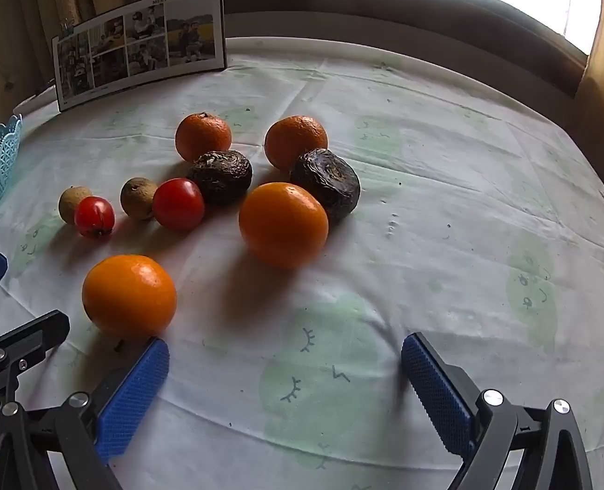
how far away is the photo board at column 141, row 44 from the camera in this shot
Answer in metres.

About 0.284 m.

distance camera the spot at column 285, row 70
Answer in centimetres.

About 31.2 cm.

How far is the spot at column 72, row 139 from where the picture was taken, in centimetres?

About 23.3 cm.

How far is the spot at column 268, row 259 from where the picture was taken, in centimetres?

About 12.3 cm.

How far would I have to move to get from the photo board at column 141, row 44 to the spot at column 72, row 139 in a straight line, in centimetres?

About 17.7 cm.

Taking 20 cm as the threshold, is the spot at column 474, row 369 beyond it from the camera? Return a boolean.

False

